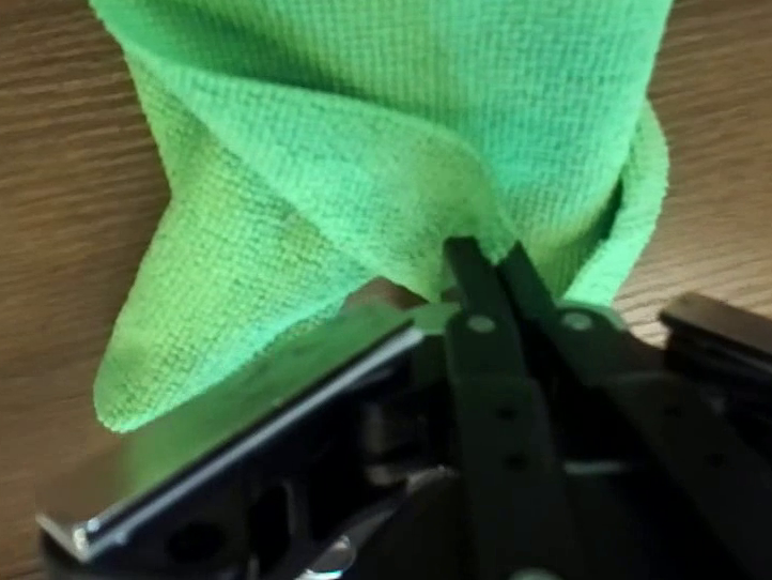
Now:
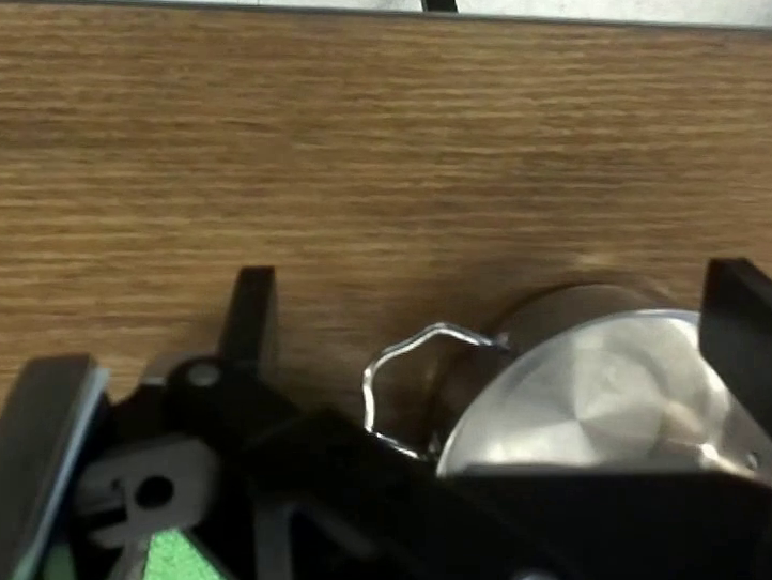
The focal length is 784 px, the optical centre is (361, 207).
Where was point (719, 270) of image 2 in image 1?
on the gripper
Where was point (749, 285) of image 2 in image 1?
on the gripper
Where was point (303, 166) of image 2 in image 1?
out of view
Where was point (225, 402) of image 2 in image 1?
on the gripper
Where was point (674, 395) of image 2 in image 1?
out of view
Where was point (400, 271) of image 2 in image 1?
out of view
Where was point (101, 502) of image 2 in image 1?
on the gripper
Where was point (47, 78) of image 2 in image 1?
out of view
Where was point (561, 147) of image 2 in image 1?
out of view
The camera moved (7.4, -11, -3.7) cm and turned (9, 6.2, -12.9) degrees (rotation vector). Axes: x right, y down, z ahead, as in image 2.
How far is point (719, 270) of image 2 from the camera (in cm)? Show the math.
Match in image 1: it moves with the camera, so can't triangulate
Estimated depth ≈ 15.8 cm
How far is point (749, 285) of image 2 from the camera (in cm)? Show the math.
Match in image 1: it moves with the camera, so can't triangulate
Estimated depth ≈ 14.8 cm
